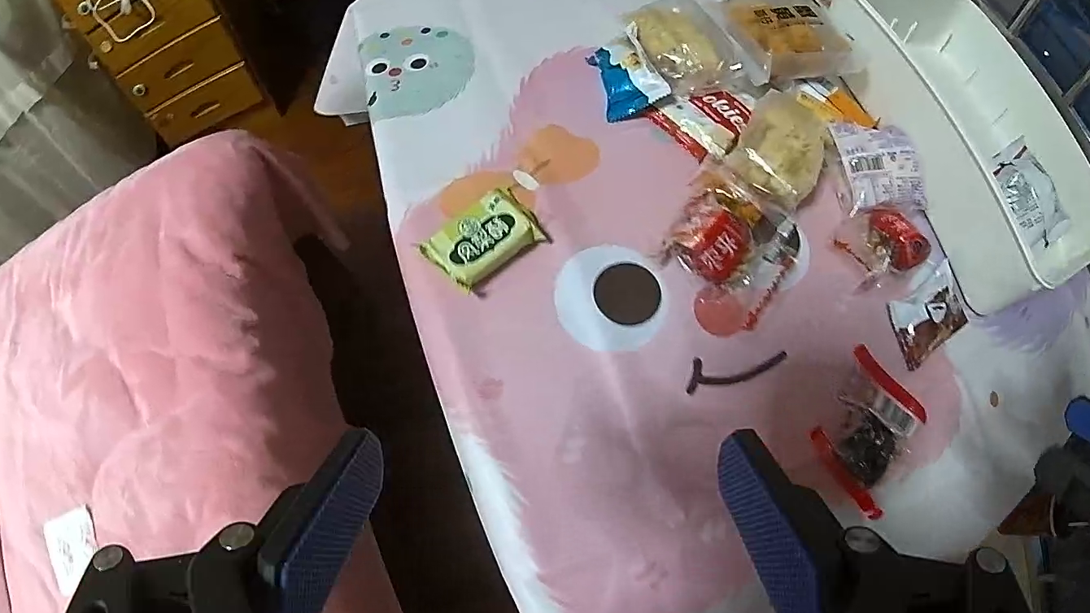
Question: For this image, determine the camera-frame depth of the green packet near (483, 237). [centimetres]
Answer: 29.2 cm

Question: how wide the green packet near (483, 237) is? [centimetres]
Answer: 4.2 cm

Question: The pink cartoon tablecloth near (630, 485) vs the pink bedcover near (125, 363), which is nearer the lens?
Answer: the pink cartoon tablecloth

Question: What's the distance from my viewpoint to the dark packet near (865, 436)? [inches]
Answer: 10.4 in

